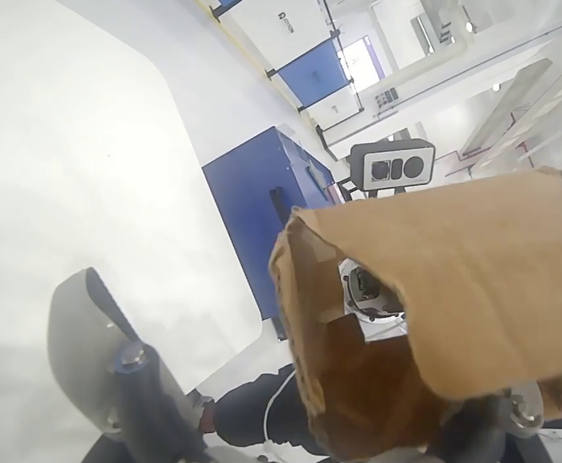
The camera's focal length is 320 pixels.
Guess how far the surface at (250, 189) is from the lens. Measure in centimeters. roughly 75.2 centimeters
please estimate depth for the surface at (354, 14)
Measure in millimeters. roughly 6191 millimeters
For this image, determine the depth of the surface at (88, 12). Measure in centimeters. roughly 182.7 centimeters
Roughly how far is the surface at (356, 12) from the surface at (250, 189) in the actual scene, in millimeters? roughly 6901 millimeters
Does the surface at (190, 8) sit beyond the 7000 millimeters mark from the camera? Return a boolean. false
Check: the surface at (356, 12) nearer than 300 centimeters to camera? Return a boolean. false
